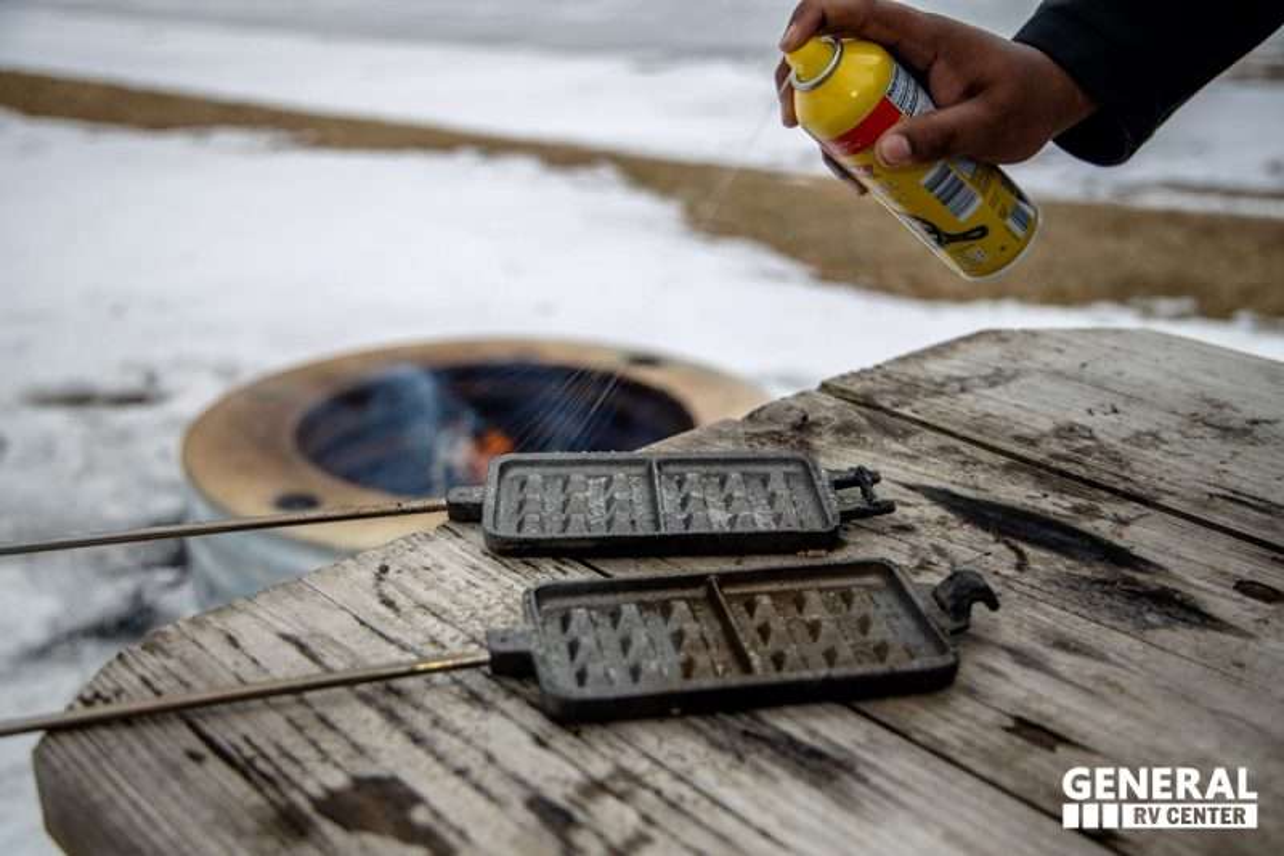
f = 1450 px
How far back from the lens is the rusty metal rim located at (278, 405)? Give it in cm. Approx. 205.5 centimetres.
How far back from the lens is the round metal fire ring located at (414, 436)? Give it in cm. Approx. 226.0 centimetres.
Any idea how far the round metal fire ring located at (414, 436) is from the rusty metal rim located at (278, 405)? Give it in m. Approx. 0.265 metres.
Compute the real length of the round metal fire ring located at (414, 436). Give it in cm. Approx. 85.8 centimetres.
